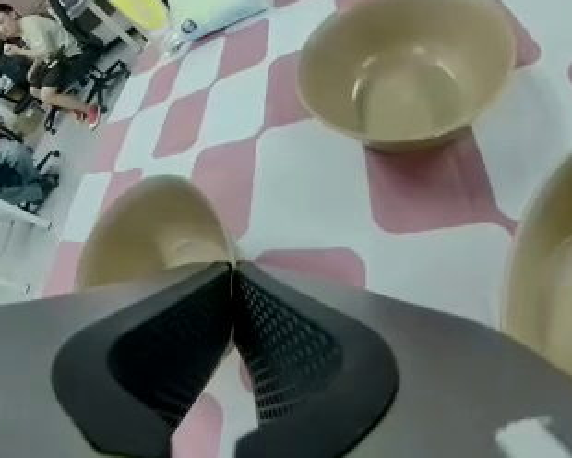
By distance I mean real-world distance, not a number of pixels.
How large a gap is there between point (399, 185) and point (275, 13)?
0.247 m

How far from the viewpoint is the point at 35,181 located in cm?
167.5

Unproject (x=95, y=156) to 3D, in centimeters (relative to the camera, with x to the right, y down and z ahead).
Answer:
(-26.4, -8.6, 32.0)

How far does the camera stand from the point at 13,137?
5.126ft

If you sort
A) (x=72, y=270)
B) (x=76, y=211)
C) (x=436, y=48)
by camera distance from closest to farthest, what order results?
(x=436, y=48), (x=72, y=270), (x=76, y=211)

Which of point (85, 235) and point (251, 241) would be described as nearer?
point (251, 241)

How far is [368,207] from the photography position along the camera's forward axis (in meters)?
0.162

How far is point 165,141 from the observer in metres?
0.261

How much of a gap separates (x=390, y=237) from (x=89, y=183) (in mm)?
344

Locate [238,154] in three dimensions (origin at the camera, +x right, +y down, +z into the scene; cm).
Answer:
(-3.7, -5.8, 21.3)

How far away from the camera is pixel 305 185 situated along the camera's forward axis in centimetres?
18.2

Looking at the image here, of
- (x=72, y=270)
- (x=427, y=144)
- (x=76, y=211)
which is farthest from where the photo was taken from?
(x=76, y=211)

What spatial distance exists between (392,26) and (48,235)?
2.353 m

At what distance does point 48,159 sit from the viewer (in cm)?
216.0

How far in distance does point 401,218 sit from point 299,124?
99 mm

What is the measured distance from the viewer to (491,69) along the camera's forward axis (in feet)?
0.374

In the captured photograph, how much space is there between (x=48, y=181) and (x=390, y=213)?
2558mm

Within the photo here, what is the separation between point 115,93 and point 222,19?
7.804 ft

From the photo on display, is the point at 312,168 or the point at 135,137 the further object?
the point at 135,137

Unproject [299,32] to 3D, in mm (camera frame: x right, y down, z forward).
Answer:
(20, -187, 225)

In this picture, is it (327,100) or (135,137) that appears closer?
(327,100)

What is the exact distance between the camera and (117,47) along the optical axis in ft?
7.705

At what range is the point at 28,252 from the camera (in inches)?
69.14
